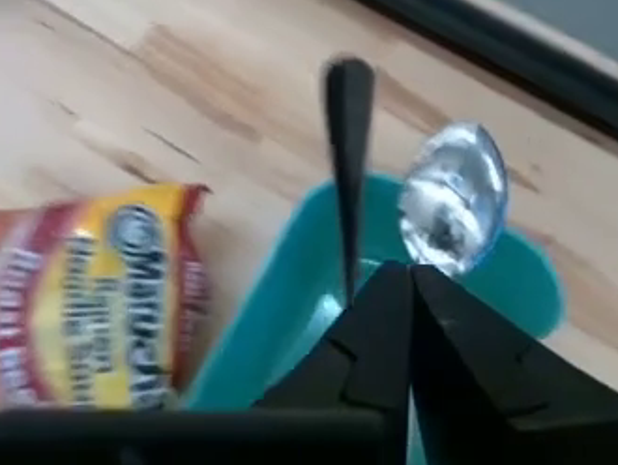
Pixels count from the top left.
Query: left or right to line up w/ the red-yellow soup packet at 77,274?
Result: left
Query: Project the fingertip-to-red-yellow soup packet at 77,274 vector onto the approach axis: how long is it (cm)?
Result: 10.4 cm
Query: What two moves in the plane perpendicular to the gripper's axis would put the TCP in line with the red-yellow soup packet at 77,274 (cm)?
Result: left: 11.4 cm, down: 5.4 cm
